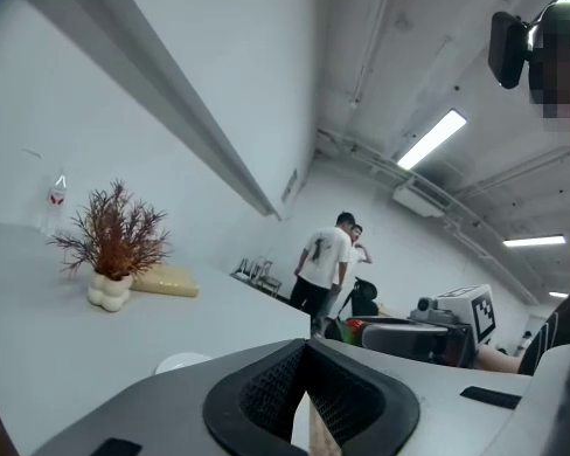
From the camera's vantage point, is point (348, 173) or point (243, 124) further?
point (348, 173)

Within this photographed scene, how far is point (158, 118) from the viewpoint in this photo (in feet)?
2.22

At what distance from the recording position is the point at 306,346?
0.09 metres

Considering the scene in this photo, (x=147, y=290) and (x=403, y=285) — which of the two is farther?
(x=403, y=285)

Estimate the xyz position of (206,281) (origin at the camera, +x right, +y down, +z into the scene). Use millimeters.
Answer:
(-362, 233, 749)

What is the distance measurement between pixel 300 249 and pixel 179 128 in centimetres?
278.3

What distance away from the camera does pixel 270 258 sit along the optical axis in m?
3.31

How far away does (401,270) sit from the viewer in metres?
3.03

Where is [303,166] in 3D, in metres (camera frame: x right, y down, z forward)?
(0.303, -1.073, 3.041)

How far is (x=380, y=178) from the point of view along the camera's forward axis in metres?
3.30

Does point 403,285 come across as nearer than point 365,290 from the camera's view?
No

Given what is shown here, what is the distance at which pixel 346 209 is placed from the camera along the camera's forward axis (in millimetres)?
3334

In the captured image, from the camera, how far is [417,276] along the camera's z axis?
116.84 inches

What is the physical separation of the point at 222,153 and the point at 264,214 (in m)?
1.48

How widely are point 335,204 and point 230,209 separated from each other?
89.04 inches

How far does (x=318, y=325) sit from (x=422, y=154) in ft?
8.79

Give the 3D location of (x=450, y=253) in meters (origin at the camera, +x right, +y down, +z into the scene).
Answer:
(3.624, 0.436, 2.941)

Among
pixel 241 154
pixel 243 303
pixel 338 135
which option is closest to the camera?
pixel 243 303

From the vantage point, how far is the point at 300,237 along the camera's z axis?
333.4 cm

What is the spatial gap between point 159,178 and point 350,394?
109.9cm

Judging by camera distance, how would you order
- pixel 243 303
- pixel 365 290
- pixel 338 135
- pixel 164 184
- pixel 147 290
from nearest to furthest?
pixel 147 290 < pixel 243 303 < pixel 164 184 < pixel 365 290 < pixel 338 135

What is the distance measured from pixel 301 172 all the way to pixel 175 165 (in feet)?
8.10

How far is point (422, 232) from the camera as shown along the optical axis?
3.09 m
